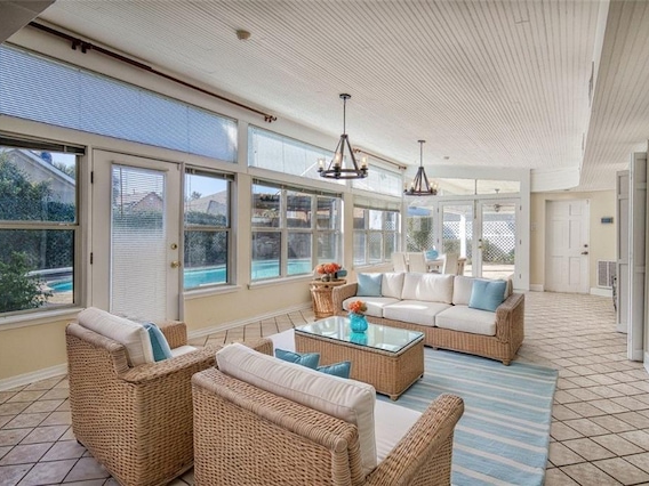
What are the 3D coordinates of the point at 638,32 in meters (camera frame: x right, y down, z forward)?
(1.46, -0.98, 1.66)

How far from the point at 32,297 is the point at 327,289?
3.17m

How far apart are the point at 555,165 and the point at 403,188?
326 cm

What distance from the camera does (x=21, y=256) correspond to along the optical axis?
10.6ft

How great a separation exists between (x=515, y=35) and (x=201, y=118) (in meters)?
3.52

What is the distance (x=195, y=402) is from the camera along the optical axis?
1.56 m

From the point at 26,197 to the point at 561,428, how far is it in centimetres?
443

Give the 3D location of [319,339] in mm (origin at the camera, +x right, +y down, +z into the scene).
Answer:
(-39, 818, 3139)

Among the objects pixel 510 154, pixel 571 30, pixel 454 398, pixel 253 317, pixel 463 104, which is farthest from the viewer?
pixel 510 154

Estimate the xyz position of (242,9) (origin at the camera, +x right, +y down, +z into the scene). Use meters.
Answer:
(-0.59, -1.69, 2.70)

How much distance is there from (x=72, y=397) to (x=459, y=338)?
3099 mm

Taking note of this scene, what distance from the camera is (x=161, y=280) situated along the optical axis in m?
4.18

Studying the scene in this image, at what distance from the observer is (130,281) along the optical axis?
12.8 ft

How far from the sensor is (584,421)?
237 cm

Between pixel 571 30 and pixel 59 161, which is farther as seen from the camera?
pixel 59 161

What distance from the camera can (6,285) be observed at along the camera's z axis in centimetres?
317

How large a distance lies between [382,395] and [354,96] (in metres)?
3.18

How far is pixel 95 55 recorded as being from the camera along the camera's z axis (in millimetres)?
3563

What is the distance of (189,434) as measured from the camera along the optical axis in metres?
1.94

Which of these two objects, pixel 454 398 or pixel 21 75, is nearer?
pixel 454 398

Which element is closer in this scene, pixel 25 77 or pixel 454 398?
pixel 454 398

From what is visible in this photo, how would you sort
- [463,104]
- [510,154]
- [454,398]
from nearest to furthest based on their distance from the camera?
[454,398] < [463,104] < [510,154]

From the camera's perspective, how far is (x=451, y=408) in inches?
57.0
